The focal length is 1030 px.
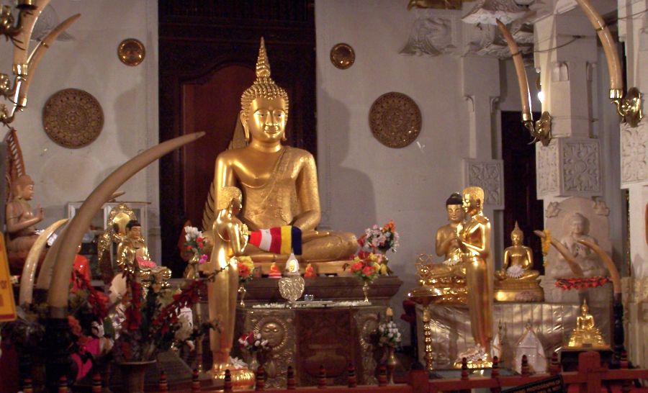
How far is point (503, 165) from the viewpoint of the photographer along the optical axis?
36.3 feet

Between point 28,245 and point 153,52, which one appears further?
point 153,52

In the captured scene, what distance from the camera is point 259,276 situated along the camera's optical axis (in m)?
8.25

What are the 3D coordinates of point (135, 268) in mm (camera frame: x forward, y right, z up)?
(5688, -1048, -397)

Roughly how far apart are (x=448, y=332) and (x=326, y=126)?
3.06m

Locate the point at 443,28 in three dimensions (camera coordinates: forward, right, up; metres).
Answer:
(10.69, 1.25, 1.75)

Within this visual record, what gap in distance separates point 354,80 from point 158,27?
2.07m

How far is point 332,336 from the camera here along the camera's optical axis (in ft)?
24.3

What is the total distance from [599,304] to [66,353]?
5.47m

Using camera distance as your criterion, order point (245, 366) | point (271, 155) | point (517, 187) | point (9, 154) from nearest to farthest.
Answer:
point (245, 366) < point (9, 154) < point (271, 155) < point (517, 187)

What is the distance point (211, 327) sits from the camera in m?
4.47

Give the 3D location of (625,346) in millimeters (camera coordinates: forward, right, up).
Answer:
(7914, 2325, -1159)

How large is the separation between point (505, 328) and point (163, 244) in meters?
3.56

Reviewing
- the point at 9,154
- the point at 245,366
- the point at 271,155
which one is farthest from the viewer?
the point at 271,155

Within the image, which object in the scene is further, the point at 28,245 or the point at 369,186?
the point at 369,186

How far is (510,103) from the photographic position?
36.5 ft

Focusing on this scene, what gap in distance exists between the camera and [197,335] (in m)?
4.47

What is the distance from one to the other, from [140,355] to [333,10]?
7.01 m

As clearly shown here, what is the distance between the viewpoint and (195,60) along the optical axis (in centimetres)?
1030

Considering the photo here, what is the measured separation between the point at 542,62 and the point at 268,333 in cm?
352

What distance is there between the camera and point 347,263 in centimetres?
853

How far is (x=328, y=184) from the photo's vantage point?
10.5 m
